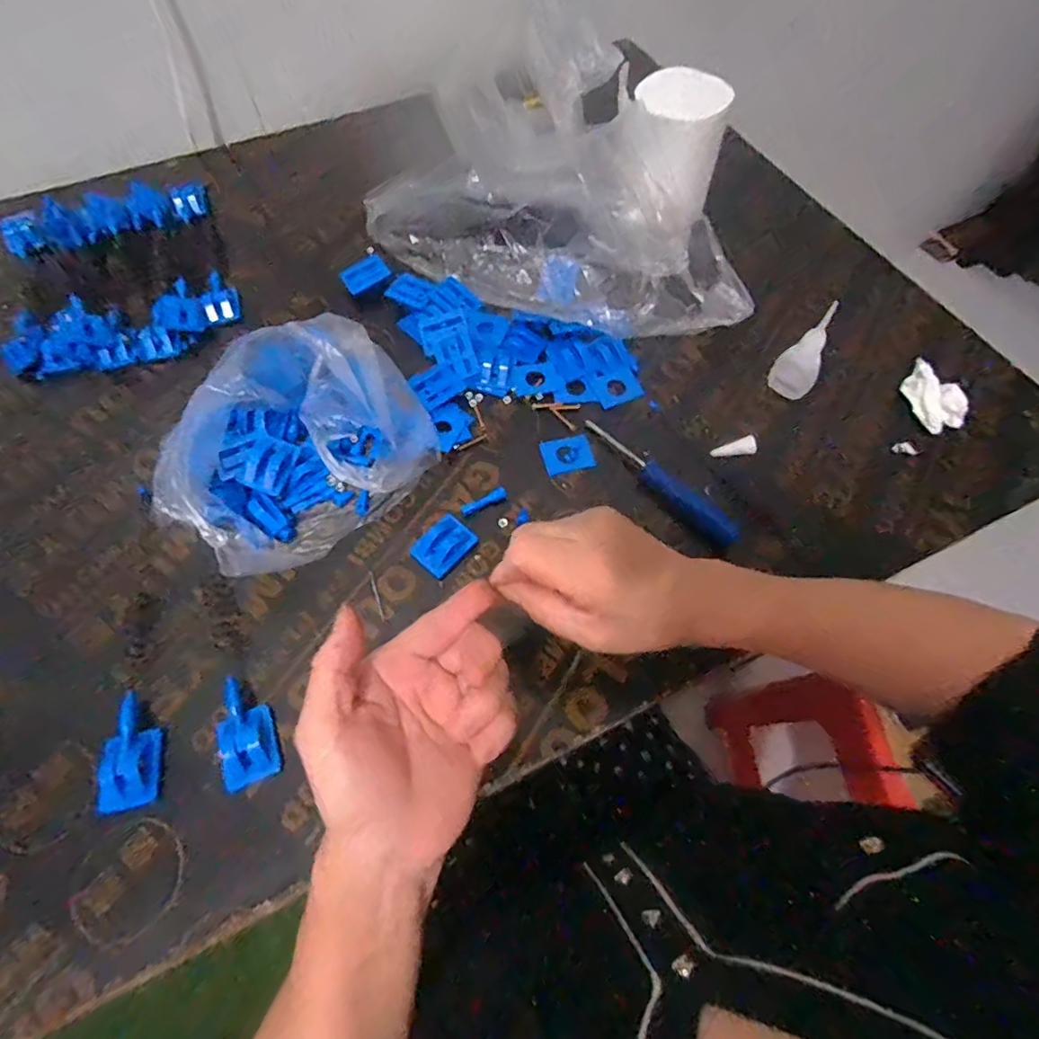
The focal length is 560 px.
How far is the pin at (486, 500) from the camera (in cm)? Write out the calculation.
Edge pixels: (461, 515), (506, 492)
Physical size ≈ 4.1 cm
Size in pixels = √((506 - 461)² + (515 - 492)²) = 51 px
Depth = focal length × physical size / size in pixels = 560 × 4.1 / 51 = 45.0 cm
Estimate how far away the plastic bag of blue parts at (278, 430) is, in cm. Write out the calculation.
Edge pixels: (363, 327), (167, 522)
Physical size ≈ 21.4 cm
Size in pixels = √((363 - 167)² + (522 - 327)²) = 276 px
Depth = focal length × physical size / size in pixels = 560 × 21.4 / 276 = 43.4 cm
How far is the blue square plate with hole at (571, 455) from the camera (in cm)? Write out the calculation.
Edge pixels: (542, 461), (592, 450)
Physical size ≈ 4.3 cm
Size in pixels = √((592 - 542)² + (461 - 450)²) = 51 px
Depth = focal length × physical size / size in pixels = 560 × 4.3 / 51 = 47.2 cm
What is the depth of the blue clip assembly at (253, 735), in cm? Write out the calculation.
Edge pixels: (232, 677), (250, 788)
Physical size ≈ 7.3 cm
Size in pixels = √((250 - 232)² + (788 - 677)²) = 112 px
Depth = focal length × physical size / size in pixels = 560 × 7.3 / 112 = 36.5 cm
